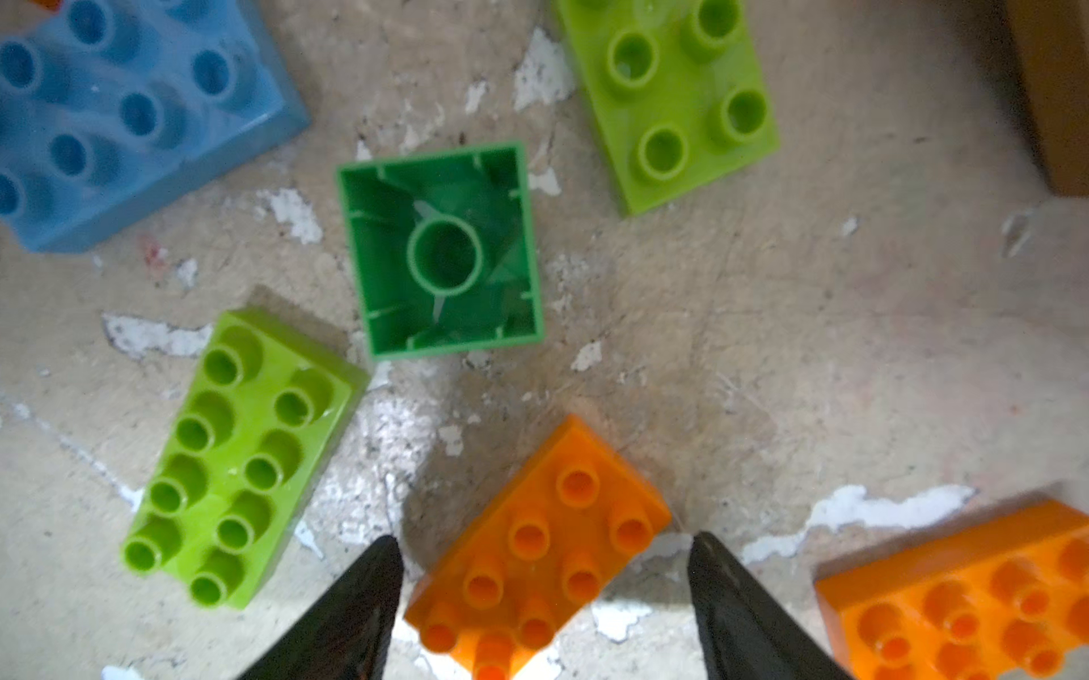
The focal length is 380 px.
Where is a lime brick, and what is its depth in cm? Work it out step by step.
Pixel: (247, 459)
Opposite edges: (176, 579), (303, 333)
Span in the image = √((303 - 176)² + (579 - 333)²) = 277 px
True span ≈ 6.4 cm
Depth = focal length × true span / span in the image = 380 × 6.4 / 277 = 8.8 cm
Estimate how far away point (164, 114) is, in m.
0.071
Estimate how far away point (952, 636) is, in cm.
8.8
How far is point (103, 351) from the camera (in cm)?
9.3
